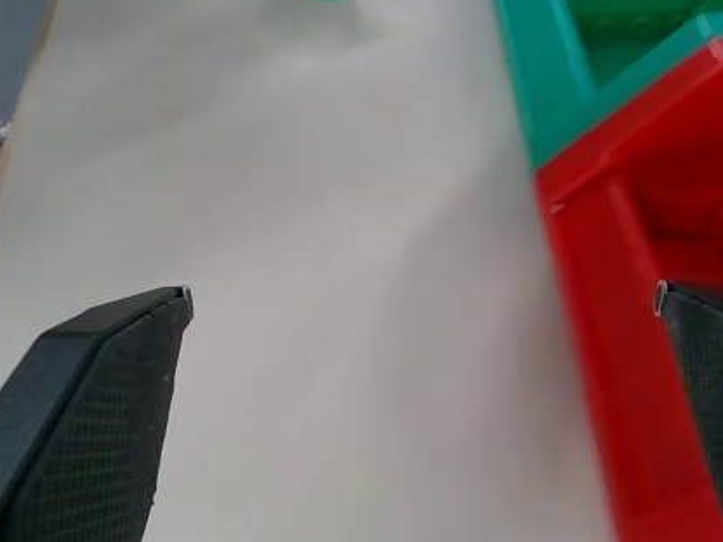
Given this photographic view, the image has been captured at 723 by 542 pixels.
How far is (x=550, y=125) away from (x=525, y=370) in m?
0.080

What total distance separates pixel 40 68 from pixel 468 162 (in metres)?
0.191

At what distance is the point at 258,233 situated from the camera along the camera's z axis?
24.7cm

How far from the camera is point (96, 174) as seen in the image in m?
0.268

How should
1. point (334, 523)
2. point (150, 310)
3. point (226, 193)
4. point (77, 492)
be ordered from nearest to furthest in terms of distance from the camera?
point (77, 492)
point (150, 310)
point (334, 523)
point (226, 193)

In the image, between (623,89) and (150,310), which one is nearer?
(150,310)

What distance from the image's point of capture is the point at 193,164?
10.59 inches

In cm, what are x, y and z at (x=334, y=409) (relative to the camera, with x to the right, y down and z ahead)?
(-0.8, 4.1, 20.6)

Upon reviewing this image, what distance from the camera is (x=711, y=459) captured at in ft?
0.285

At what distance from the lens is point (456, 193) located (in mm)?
250

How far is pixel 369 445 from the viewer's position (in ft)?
0.653

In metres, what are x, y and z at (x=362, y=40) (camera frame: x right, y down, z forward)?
(0.000, -0.104, 0.306)

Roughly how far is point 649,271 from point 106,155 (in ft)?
0.676

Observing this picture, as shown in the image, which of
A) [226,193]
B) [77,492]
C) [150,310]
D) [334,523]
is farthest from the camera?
[226,193]

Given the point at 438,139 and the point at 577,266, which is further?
the point at 438,139

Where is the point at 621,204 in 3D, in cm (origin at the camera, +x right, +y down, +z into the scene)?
(7.2, -1.9, 18.7)

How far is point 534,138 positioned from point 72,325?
18.1 cm

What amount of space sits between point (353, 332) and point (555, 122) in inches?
3.72

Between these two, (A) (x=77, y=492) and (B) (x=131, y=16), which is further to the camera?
(B) (x=131, y=16)

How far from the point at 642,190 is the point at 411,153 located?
0.312 feet

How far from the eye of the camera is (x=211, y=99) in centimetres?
28.9

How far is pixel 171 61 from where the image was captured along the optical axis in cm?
30.4

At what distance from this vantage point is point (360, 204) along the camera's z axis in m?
0.251
